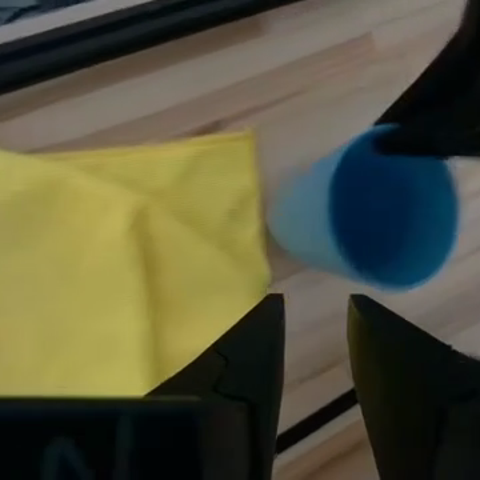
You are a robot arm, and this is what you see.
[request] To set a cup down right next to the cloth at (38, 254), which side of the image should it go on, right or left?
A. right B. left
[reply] B.
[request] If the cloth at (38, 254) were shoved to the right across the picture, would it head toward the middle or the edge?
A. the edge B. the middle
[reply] B.
